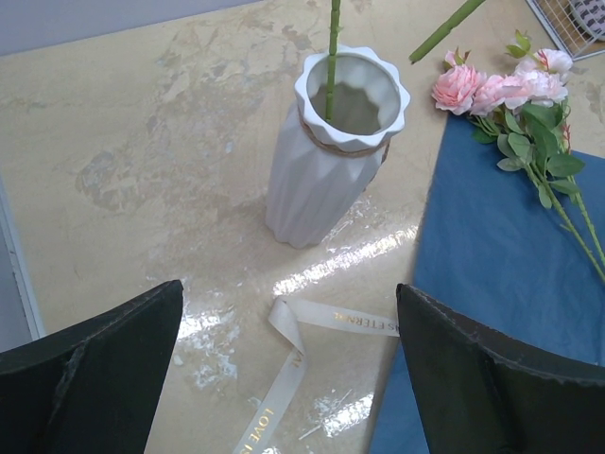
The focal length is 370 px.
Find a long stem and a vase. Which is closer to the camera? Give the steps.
Long stem: at (335, 18), depth ~ 19.9 cm
Vase: at (324, 165), depth ~ 24.2 cm
Compare the depths: 19.9 < 24.2
Closer: long stem
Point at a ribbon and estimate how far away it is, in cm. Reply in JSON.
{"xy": [288, 311], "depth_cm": 39.2}
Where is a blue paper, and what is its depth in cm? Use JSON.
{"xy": [498, 259], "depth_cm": 47.1}
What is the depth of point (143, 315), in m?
0.111
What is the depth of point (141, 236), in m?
0.409
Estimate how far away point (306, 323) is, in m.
0.411
